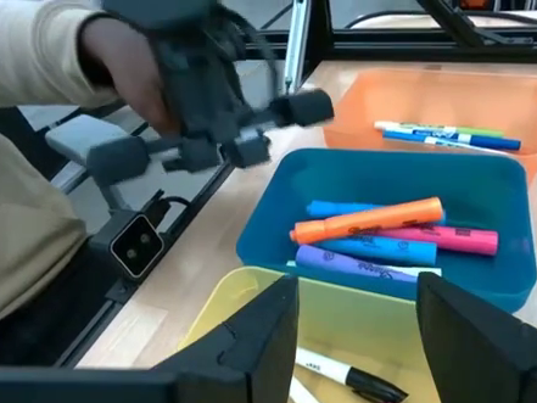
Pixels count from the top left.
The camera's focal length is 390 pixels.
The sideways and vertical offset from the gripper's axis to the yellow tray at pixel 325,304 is 0.5 cm to the left and 8.0 cm down.
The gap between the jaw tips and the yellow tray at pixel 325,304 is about 14.0 cm.
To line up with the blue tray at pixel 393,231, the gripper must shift right.
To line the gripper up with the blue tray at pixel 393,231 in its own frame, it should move 5.0 cm to the right and 6.2 cm down.
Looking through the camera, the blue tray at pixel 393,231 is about 31.1 cm away.
